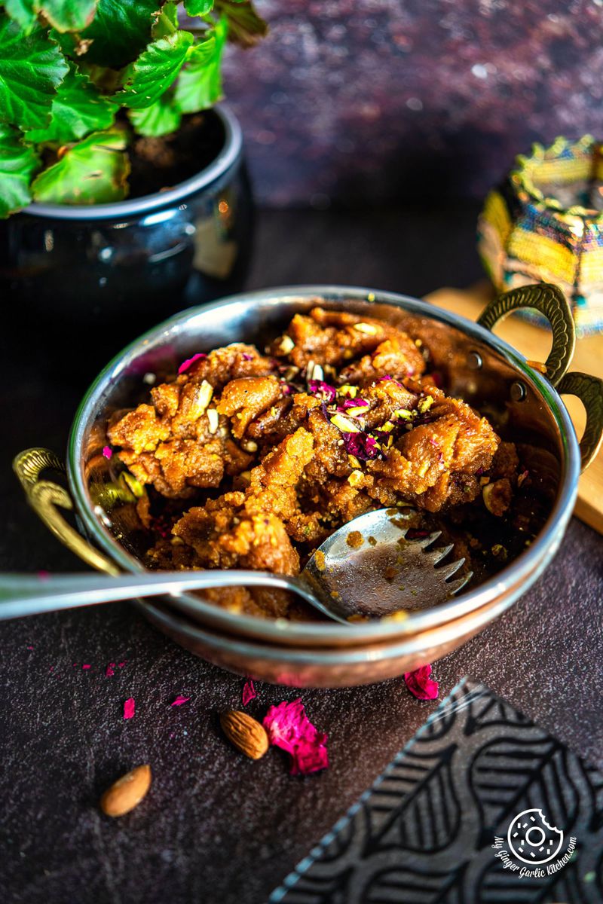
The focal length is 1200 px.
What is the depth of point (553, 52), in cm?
54.4
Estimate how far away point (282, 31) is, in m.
0.547
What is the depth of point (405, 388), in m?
0.412
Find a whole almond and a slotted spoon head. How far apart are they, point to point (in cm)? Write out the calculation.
Whole almond: at (127, 792), depth ≈ 36.1 cm
Slotted spoon head: at (381, 569), depth ≈ 39.1 cm
Offset in the image plane ≈ 10.1 cm
Depth offset = 39.1 - 36.1 = 3.0 cm
Straight-line distance = sqrt(offset in the image plane^2 + depth offset^2) = sqrt(10.1^2 + 3.0^2) = 10.5 cm
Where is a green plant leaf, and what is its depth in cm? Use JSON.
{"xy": [87, 172], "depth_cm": 43.4}
